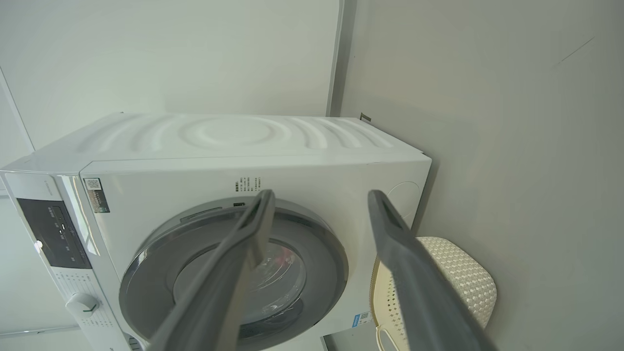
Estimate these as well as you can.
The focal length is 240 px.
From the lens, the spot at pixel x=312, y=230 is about 428 millimeters away.
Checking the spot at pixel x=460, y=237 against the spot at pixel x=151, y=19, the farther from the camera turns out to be the spot at pixel x=151, y=19.
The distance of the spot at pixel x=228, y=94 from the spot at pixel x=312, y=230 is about 625 millimeters.
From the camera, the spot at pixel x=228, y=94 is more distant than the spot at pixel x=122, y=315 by 425 millimeters.
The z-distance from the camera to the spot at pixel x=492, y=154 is 419 millimeters.
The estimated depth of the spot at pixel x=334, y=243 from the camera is 457 millimeters.
